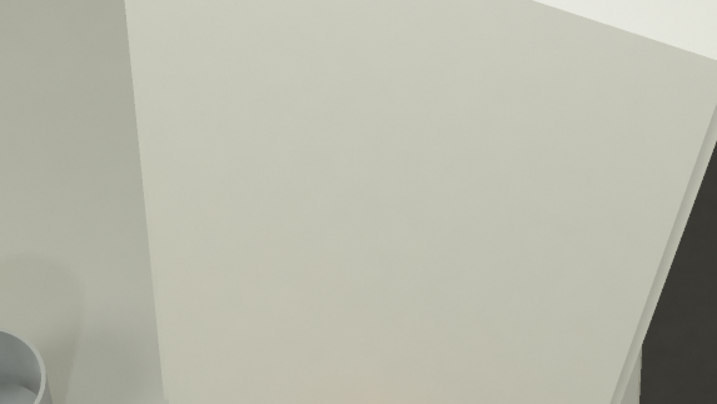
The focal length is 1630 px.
Operator: Depth check: is point (340, 61) in front of point (4, 190) from the camera's point of view? (yes/no)
Robot: yes
Operator: Could you estimate how far point (128, 113) is from the camera in inches?
Robot: Point (128, 113) lies at roughly 52.1 inches from the camera.
Operator: Distance of point (591, 156) from the lens in inches?
Robot: The camera's distance to point (591, 156) comes out to 30.9 inches.
Operator: What distance is point (501, 355) from the camera at in inches?
Robot: Looking through the camera, point (501, 355) is about 37.4 inches away.
